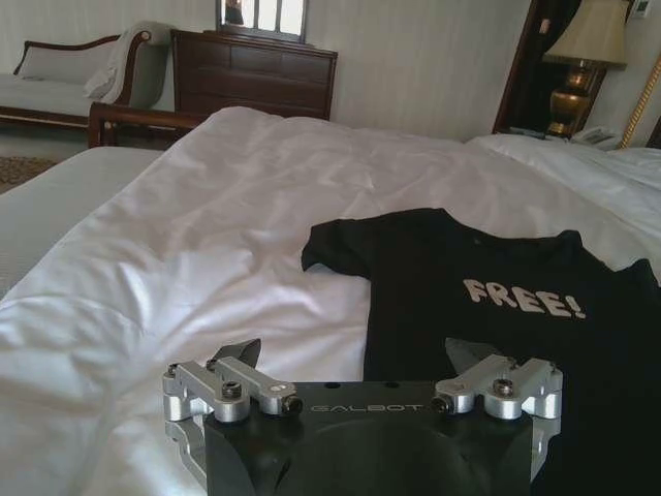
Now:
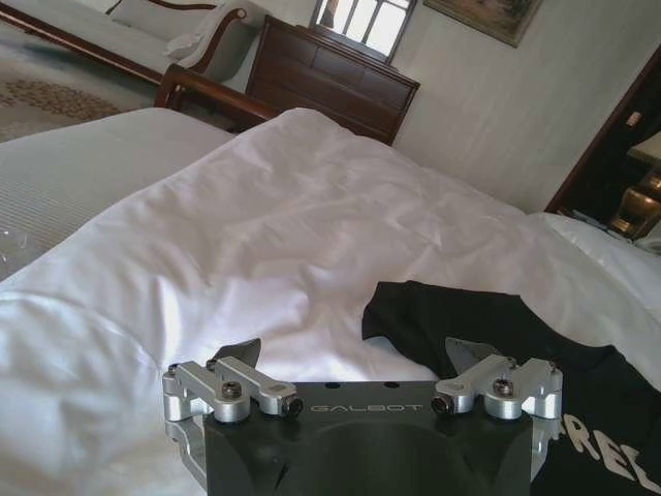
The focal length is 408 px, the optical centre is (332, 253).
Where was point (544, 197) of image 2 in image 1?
[488, 123]
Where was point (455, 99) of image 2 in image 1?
[377, 57]
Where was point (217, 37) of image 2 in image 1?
[131, 65]
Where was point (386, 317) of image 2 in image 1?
[320, 249]
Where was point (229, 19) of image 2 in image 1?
[136, 44]
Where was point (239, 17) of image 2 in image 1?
[144, 39]
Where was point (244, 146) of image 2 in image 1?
[176, 155]
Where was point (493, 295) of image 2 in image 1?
[415, 211]
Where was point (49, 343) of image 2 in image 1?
[48, 323]
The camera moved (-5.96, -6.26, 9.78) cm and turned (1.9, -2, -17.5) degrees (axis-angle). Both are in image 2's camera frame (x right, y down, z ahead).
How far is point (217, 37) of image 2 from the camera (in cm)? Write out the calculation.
In image 1: (131, 65)
Lens distortion: small
Without the rotation = (131, 65) rotated by (-1.9, 2, 17.5) degrees = (213, 36)
Parallax in x = 213 − 217 = -4 px, too small to triangulate
Depth by eye ≈ 257.2 cm
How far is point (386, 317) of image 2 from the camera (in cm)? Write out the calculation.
In image 1: (320, 249)
Lens distortion: small
Without the rotation = (320, 249) rotated by (-1.9, 2, 17.5) degrees = (334, 261)
Parallax in y = 261 − 317 = -56 px
Pixels from centre = 261 − 253 = 8 px
Depth = (focal length × move down − pixels from centre × move ahead) / parallax = (408 × (-6.26) − 8 × 9.78) / (-56) = (-2554.08 − 78.24) / (-56) = -2632.32 / (-56) = 47.0 cm
